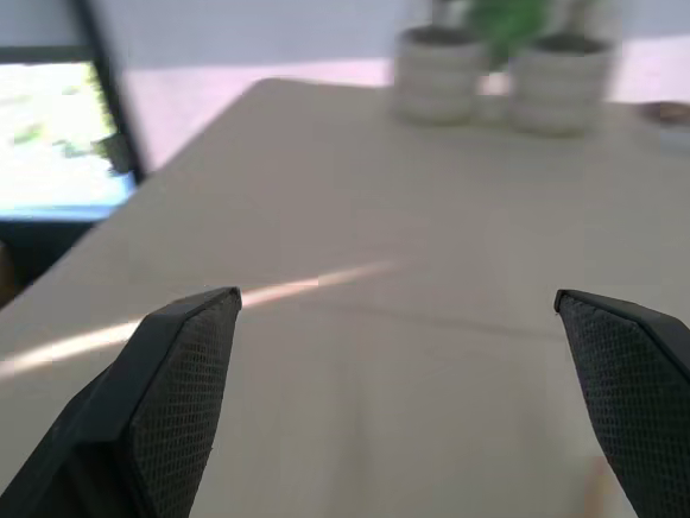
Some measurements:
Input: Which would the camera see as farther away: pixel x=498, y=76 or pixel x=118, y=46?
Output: pixel x=118, y=46
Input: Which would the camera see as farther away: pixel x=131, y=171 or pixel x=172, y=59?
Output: pixel x=131, y=171
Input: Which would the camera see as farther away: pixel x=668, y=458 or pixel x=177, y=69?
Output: pixel x=177, y=69
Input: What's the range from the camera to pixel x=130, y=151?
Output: 975 millimeters
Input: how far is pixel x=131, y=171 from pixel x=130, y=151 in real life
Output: 45 millimeters
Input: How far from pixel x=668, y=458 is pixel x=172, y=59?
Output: 947 millimeters
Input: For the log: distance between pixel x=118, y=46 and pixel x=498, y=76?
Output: 701 millimeters
